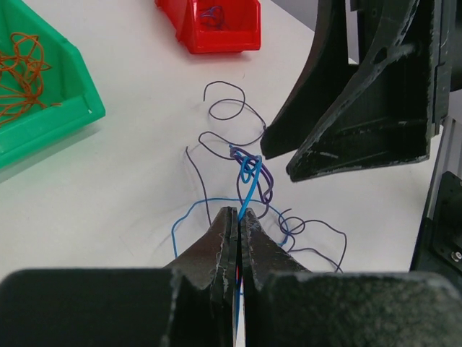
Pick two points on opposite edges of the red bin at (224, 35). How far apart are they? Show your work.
Real span ~ 13.4 cm
Opposite edges: (174, 26), (260, 26)
Span in the image = 260 - 174 = 86 px
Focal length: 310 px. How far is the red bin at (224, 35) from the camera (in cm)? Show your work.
Distance from the camera = focal length * real span / span in the image = 310 * 13.4 / 86 = 48.3 cm
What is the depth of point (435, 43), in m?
0.157
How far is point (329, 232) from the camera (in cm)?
38.7
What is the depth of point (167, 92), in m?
0.419
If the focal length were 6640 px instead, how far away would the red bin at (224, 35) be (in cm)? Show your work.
Distance from the camera = focal length * real span / span in the image = 6640 * 13.4 / 86 = 1034.6 cm
